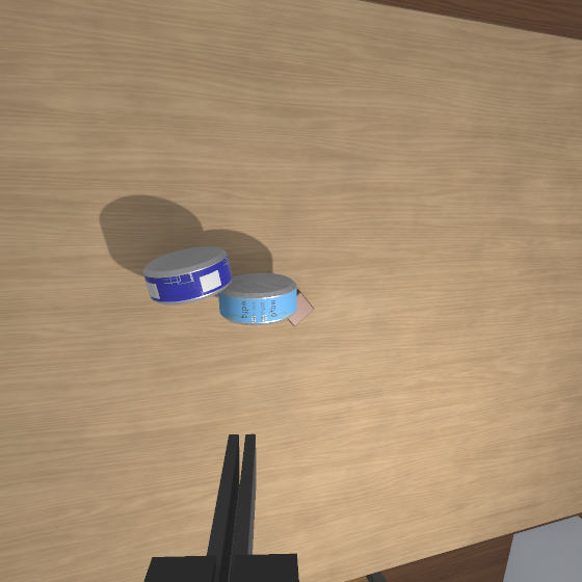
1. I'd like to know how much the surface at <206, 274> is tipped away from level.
Around 19 degrees
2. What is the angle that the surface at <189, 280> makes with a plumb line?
Around 86 degrees
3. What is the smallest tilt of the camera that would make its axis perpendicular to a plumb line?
Around 64 degrees
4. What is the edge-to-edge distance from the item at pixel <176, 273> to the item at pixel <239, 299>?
Around 0.5 centimetres
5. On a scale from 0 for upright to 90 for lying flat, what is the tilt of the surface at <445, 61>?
Around 90 degrees
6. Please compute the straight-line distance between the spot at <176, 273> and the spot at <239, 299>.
Around 7.0 centimetres
